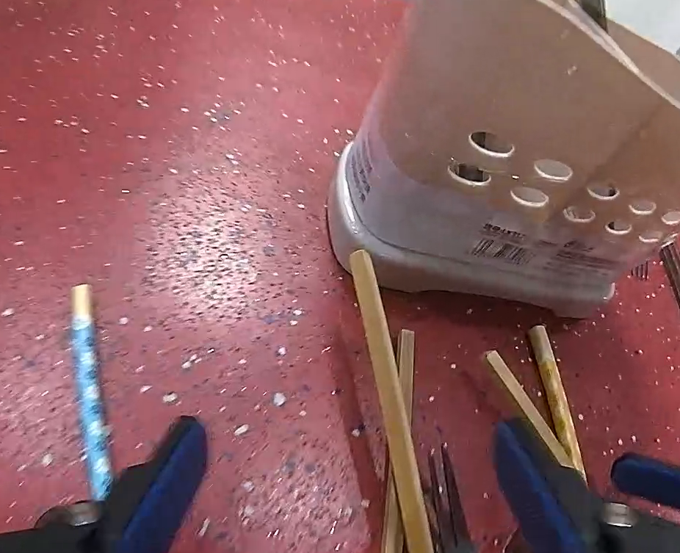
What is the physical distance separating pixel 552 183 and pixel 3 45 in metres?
0.345

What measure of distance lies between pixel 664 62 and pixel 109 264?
263 mm

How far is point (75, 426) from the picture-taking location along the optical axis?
4.88 inches

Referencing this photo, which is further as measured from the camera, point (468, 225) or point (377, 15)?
point (377, 15)

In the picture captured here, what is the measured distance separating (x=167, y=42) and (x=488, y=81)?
0.236 metres

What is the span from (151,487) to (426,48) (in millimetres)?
130

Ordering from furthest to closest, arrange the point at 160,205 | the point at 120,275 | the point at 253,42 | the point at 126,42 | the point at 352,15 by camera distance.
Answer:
1. the point at 352,15
2. the point at 253,42
3. the point at 126,42
4. the point at 160,205
5. the point at 120,275

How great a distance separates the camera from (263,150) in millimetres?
218

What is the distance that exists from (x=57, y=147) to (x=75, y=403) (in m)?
0.130

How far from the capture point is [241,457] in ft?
0.445

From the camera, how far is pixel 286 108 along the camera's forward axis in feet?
0.796

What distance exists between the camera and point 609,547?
59 mm

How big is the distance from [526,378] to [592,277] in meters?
0.057

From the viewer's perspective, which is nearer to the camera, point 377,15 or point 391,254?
point 391,254

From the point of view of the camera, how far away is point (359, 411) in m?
0.156

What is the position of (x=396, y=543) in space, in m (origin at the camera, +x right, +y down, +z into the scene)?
(0.018, 0.086, 0.127)

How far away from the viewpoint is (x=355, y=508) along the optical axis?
0.135m

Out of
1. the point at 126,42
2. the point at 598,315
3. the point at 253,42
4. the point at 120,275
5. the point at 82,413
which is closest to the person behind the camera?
the point at 82,413

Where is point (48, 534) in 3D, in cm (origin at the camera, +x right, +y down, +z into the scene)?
(-5.4, 4.6, 6.0)

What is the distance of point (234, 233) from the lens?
185 millimetres

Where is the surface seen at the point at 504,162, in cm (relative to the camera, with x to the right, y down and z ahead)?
(5.1, -3.6, 13.3)

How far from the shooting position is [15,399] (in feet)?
0.397
